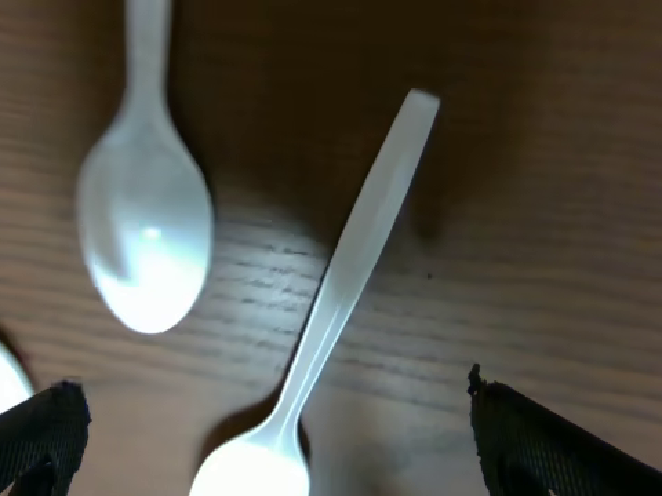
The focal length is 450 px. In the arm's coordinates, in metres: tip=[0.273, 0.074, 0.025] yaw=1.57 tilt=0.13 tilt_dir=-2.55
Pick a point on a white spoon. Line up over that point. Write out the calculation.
White spoon: pixel (254, 467)
Spot straight below the gripper: (280, 319)
Offset right in the picture ~ -0.008 m
Offset up in the picture ~ -0.058 m
Picture right, in the arm's axes = (cos(yaw), sin(yaw)) = (cos(1.57), sin(1.57)) = (0.001, 1.000)
Picture up, in the arm's axes = (-sin(yaw), cos(yaw)) = (-1.000, 0.001)
Move = offset right * picture right + offset up * picture up = -0.008 * (0.001, 1.000) + (-0.058) * (-1.000, 0.001) = (0.058, -0.008) m
Goal = tip + move = (0.273, 0.074) + (0.058, -0.008) = (0.331, 0.066) m
Distance to move = sqrt(0.058**2 + (-0.008)**2) = 0.059 m
Lined up before the move (within 0.02 m)? 0.059 >= 0.02, so no
